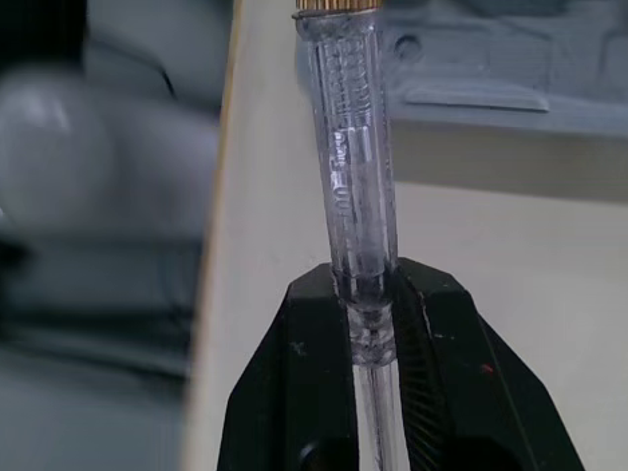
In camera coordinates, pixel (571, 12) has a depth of 13.4 cm.
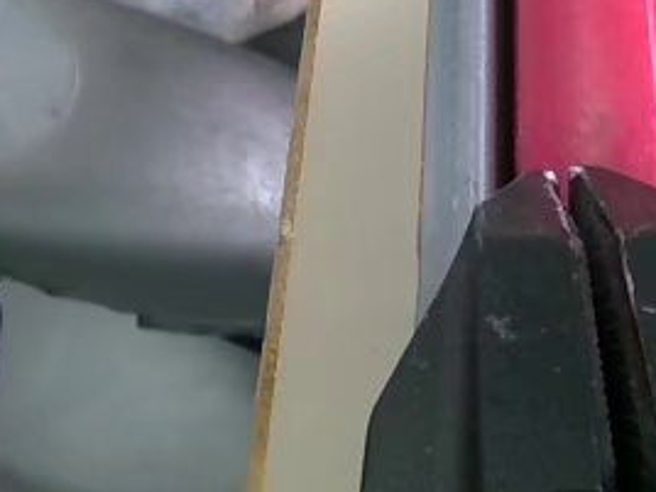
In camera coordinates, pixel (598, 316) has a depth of 7.0 cm.
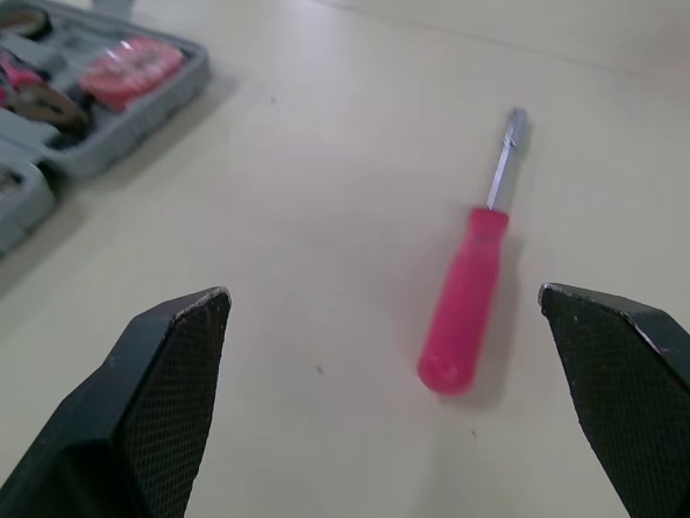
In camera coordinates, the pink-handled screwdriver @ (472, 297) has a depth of 17.2 cm.
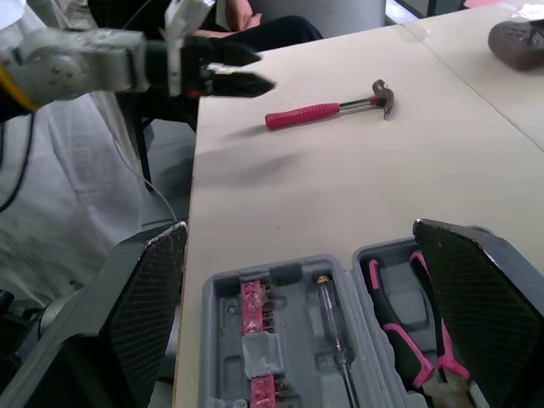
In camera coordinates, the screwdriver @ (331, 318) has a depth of 25.7 cm.
